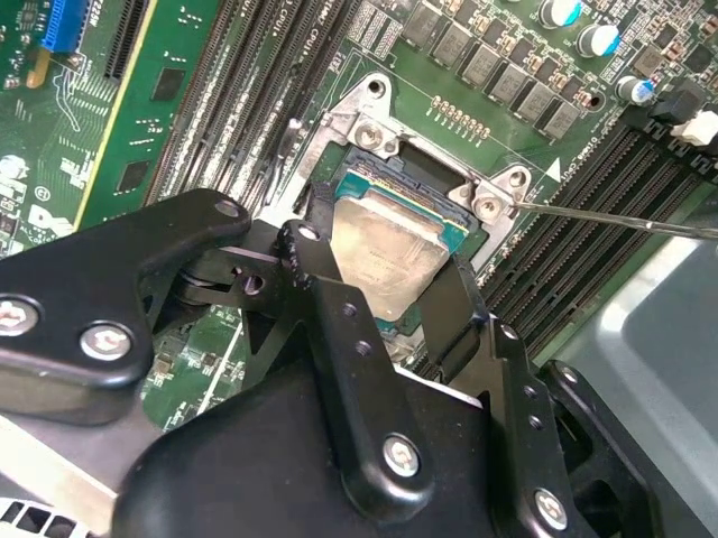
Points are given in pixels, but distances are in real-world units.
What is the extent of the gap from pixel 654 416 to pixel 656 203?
72mm

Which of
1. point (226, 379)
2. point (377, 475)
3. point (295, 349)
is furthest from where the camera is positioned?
point (226, 379)

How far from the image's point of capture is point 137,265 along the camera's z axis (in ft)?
0.246

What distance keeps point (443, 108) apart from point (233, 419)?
0.376 feet

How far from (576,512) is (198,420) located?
6.0cm

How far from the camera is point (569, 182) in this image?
0.151 m

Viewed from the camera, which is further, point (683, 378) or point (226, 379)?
point (226, 379)

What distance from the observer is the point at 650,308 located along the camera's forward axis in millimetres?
161

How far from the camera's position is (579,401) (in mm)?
106

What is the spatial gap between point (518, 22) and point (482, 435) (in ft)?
0.378

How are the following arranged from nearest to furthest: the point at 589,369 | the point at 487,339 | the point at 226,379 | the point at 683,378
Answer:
the point at 487,339
the point at 683,378
the point at 589,369
the point at 226,379

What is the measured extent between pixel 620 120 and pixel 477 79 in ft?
0.166

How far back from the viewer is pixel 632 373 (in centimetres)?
15.3

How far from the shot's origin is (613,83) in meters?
0.137

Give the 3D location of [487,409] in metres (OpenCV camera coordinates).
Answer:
(0.027, 0.030, 0.092)

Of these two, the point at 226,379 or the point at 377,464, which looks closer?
the point at 377,464

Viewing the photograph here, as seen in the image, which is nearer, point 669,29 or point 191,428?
point 191,428

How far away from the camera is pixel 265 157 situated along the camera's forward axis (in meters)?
0.146

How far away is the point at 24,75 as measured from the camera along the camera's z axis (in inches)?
4.81

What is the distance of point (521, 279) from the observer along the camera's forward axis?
16.7 centimetres

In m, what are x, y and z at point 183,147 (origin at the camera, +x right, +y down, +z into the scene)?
(-0.056, -0.038, 0.142)

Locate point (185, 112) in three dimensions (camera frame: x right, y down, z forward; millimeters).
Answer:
(-53, -48, 137)

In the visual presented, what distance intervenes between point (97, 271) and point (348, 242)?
8.4cm
